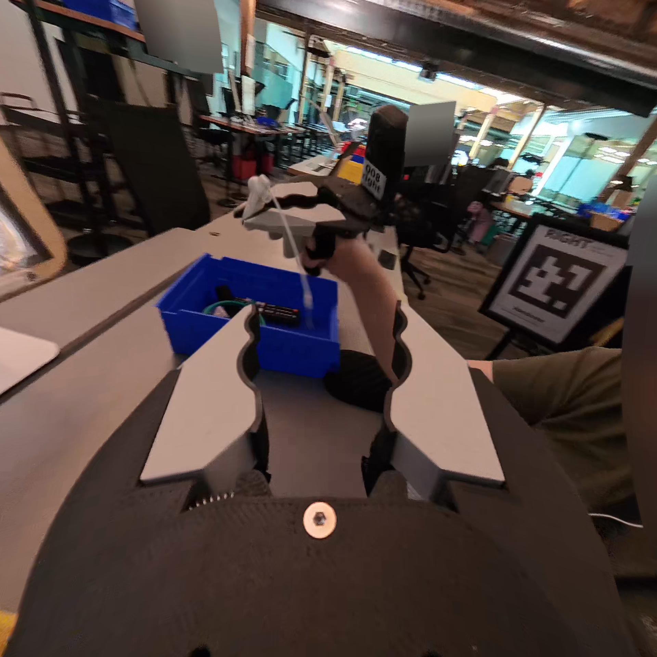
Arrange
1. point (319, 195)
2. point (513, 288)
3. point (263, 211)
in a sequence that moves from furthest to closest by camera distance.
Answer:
point (513, 288)
point (319, 195)
point (263, 211)

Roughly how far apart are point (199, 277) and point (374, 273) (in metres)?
0.351

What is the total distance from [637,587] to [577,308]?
25.31 inches

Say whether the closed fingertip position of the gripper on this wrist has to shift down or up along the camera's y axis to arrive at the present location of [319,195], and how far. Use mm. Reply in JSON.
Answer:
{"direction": "up", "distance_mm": 131}

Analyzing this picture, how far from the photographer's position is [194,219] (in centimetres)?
116.0

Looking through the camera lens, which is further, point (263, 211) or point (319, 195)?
point (319, 195)

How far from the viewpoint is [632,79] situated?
4190 mm

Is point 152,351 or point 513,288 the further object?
point 513,288

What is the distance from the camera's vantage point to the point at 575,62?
13.869 ft

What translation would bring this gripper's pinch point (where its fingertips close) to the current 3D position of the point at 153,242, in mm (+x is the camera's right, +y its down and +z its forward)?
(-480, -222, 602)

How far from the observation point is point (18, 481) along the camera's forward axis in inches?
11.35

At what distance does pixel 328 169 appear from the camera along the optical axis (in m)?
2.172

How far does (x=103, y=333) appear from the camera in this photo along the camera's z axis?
46.7cm

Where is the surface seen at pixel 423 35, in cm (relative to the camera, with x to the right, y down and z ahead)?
(157.5, -487.9, 458.9)

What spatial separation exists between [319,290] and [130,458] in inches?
21.95

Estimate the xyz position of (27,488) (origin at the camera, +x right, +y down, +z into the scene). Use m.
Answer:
(-0.312, 0.166, 0.285)

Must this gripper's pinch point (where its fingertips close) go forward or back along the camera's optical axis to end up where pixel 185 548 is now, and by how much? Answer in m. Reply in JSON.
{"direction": "back", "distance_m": 0.106}

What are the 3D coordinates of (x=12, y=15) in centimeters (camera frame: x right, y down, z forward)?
(-370.6, -366.6, 322.9)

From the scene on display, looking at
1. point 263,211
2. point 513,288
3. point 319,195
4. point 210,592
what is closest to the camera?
point 210,592

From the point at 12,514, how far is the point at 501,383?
587 mm

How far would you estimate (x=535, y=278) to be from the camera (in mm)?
758

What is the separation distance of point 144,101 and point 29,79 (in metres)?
2.235

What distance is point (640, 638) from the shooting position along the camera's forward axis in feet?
0.782

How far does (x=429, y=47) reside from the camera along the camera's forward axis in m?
4.668

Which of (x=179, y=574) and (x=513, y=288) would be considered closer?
(x=179, y=574)

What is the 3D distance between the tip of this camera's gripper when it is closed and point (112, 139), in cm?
102.1

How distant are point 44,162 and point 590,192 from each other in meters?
7.437
